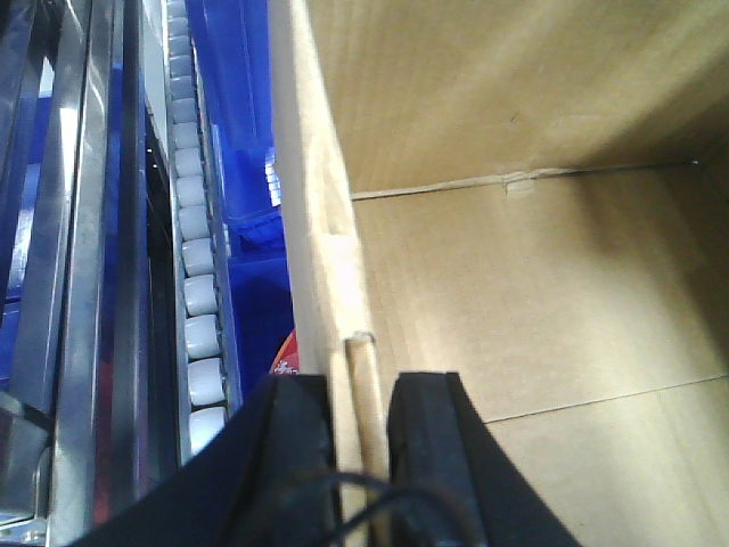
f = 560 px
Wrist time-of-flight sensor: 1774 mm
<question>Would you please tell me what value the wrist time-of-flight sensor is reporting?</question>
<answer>The wrist time-of-flight sensor is reporting 1774 mm.</answer>
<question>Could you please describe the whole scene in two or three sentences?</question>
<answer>The dark gripper fingers at the bottom of the photo are at the edge of an open brown cardboard box, whose inside fills the right side and looks empty. On the left are metal rails and a row of white rollers. Bright blue plastic can be seen between and behind them, with part of a red item showing beside the box.</answer>
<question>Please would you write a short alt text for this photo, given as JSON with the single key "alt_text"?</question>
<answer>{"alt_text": "Wrist camera view of dark gripper fingers at the edge of an open cardboard box, next to metal rails and white rollers"}</answer>
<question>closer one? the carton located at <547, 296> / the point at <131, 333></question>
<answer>The carton located at <547, 296>.</answer>
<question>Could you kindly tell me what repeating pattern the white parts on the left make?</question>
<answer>They form a long, single-file row of small rounded rollers.</answer>
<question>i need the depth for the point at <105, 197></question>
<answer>0.466 m.</answer>
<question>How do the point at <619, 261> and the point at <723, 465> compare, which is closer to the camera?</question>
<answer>The point at <723, 465>.</answer>
